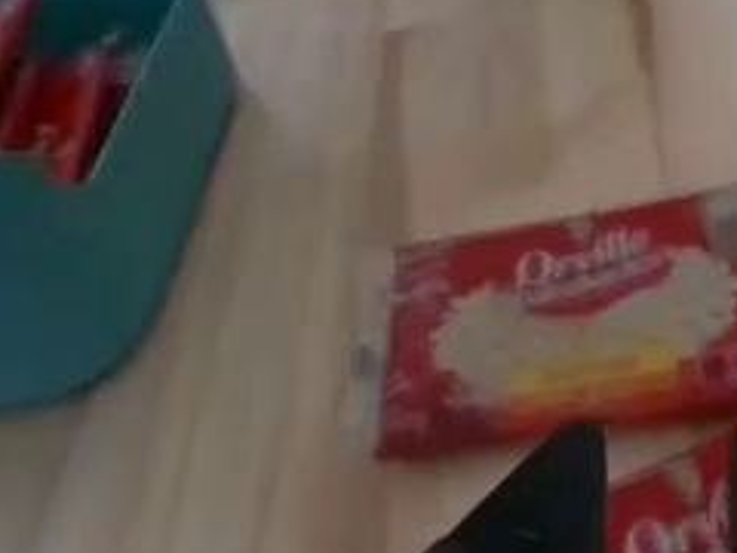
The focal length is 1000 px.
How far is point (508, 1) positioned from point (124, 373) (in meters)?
0.28

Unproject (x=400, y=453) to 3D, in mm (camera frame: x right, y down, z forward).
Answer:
(13, 62, 355)

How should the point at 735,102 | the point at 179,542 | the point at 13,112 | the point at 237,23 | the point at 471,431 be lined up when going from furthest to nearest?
the point at 237,23
the point at 13,112
the point at 735,102
the point at 179,542
the point at 471,431

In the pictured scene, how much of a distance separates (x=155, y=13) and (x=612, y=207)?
11.90 inches

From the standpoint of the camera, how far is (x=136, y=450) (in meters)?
0.42

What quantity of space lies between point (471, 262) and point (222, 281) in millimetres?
127

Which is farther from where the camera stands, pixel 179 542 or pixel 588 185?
pixel 588 185

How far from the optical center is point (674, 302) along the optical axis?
34.7 cm

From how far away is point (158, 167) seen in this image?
1.566ft

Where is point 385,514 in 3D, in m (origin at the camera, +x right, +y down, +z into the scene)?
(0.007, 0.083, 0.351)

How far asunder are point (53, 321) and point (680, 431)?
0.25 m

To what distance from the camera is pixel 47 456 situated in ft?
1.43

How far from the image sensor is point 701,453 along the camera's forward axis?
0.30 meters

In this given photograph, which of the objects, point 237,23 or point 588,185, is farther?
point 237,23

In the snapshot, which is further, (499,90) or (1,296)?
(499,90)

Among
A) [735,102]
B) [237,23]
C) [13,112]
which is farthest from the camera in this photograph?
[237,23]

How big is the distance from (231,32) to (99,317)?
0.25 meters

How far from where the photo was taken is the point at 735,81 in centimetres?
43.3

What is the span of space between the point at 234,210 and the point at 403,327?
5.80 inches

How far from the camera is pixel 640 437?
1.076 ft

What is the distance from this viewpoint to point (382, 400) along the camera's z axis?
0.39 m

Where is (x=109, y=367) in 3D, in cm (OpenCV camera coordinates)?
(-10.6, 3.9, 45.4)

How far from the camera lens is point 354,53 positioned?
564 millimetres
